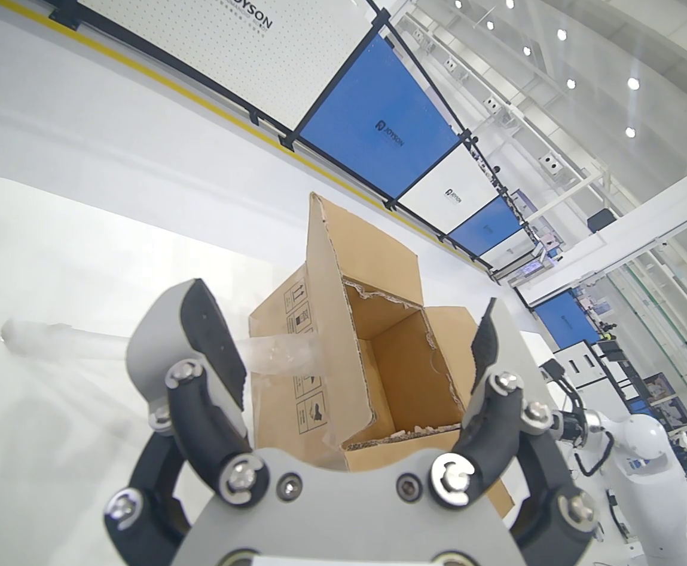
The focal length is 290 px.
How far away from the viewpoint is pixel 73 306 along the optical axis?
319 millimetres

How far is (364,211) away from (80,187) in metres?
2.17

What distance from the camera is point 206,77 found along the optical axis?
183.8 cm

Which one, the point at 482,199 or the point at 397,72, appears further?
the point at 482,199

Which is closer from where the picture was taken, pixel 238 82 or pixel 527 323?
pixel 238 82

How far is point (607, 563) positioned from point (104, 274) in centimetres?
428.5

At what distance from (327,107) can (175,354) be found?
2.55m

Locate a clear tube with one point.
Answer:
(69, 342)

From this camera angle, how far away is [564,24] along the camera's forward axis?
429.7 cm

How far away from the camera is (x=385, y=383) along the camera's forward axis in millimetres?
593

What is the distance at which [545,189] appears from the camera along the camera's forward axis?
18.064ft

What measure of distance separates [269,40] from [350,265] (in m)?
2.06

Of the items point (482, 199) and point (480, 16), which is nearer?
point (482, 199)

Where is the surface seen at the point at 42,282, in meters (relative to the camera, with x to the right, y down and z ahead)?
(-0.338, 0.000, 0.309)

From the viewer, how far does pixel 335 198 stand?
8.167 ft

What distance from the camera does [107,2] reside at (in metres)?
1.40

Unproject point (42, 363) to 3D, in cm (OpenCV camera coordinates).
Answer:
(-30.3, 8.1, 27.5)

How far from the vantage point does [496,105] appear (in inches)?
217.00
